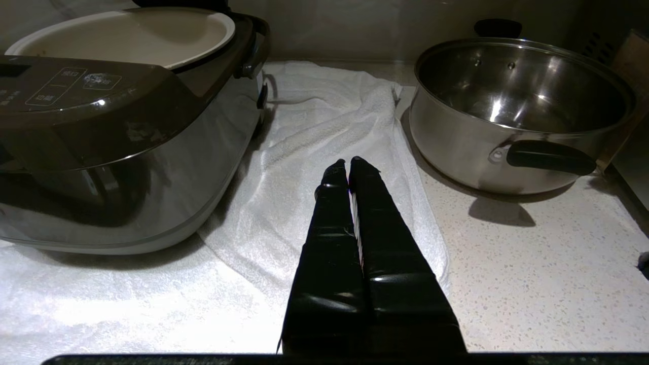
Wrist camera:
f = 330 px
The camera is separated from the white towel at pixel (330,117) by 52.4 cm.
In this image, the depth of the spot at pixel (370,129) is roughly 50.4 cm.
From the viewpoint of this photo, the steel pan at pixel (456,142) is 38.6 cm away.
